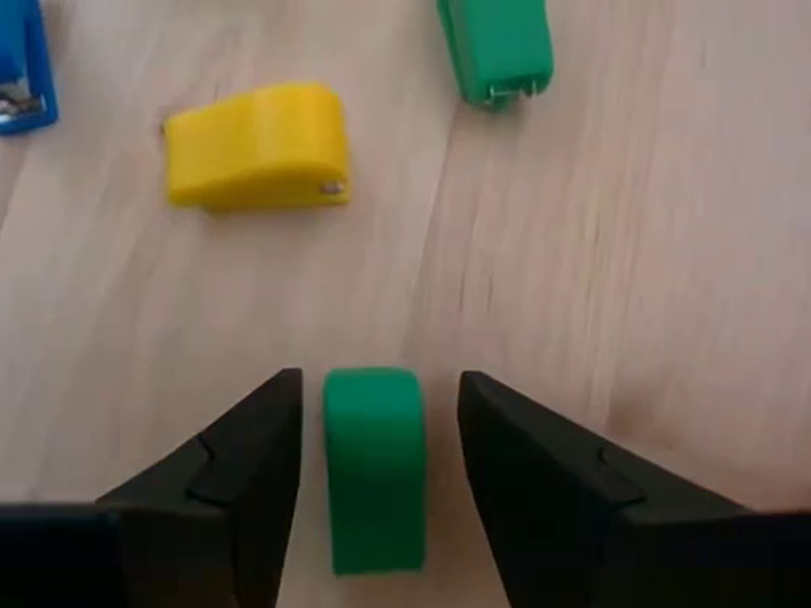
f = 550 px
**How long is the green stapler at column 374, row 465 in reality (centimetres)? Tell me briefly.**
I'd guess 3.6 cm.

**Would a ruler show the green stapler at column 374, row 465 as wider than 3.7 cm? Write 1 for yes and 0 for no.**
0

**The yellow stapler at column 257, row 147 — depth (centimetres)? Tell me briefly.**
It's roughly 10.3 cm from the lens.

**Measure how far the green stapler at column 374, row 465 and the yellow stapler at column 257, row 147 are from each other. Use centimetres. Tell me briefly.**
Approximately 6.2 cm.

